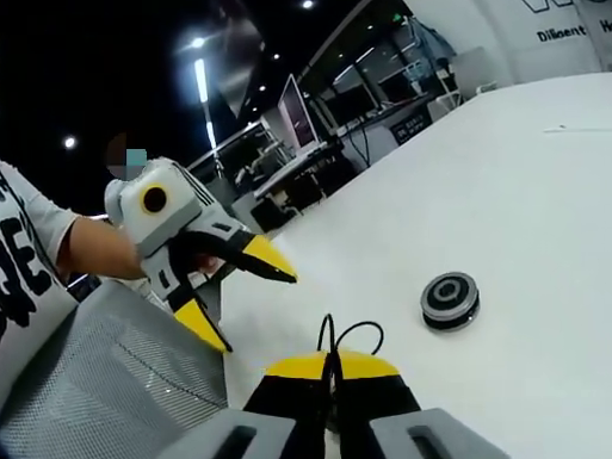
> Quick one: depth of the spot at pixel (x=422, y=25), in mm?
Around 1641 mm
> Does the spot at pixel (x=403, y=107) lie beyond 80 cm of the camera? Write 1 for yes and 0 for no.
1
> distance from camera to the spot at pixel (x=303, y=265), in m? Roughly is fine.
Around 0.38 m
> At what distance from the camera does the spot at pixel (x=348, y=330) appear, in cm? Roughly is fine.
Around 21 cm
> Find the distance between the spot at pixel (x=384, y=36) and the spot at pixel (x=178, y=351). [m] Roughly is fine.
Around 4.01 m
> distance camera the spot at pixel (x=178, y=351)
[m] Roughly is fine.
Around 0.26 m
